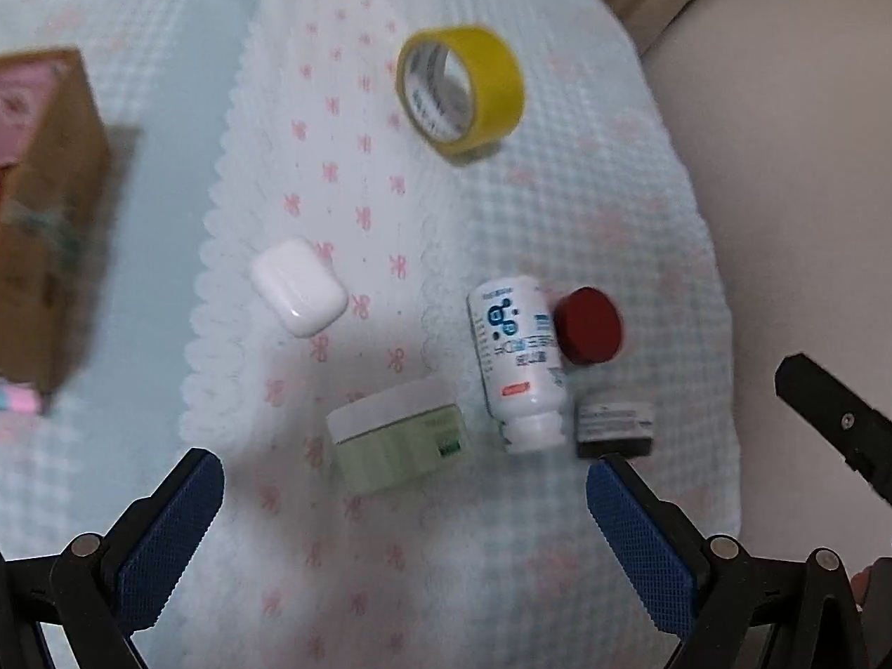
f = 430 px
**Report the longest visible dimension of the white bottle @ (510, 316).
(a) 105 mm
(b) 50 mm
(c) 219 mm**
(a)

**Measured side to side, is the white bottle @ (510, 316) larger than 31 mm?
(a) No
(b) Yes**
(b)

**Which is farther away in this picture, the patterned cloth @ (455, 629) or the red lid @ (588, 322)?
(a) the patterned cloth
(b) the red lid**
(b)

